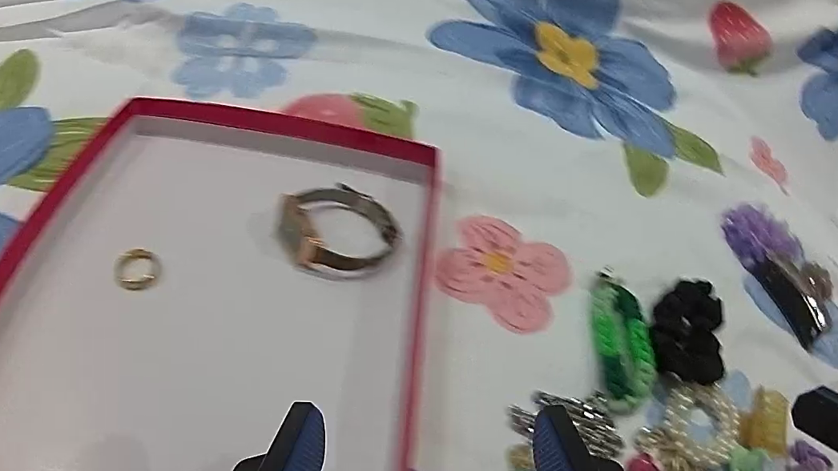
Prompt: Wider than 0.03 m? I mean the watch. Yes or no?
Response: Yes.

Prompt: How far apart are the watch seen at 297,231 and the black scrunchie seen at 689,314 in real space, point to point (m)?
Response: Around 0.231 m.

